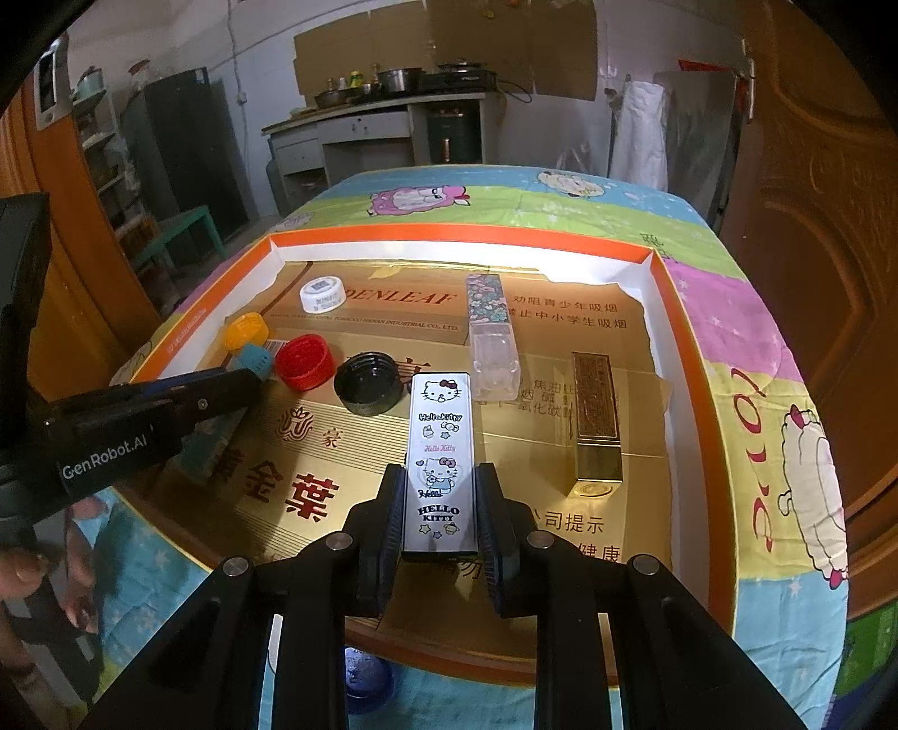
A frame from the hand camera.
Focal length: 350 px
<question>Where along the depth axis is the white lighter, counting from the camera? (Unit: cm)</question>
<answer>10.7 cm</answer>
<question>To pick up the white lighter, how wide is it across? (Unit: cm)</question>
<answer>2.4 cm</answer>
<question>Can you estimate how far the gold box at pixel (596, 429) is from the white lighter at pixel (441, 525)? (Unit: cm)</question>
<answer>6.6 cm</answer>
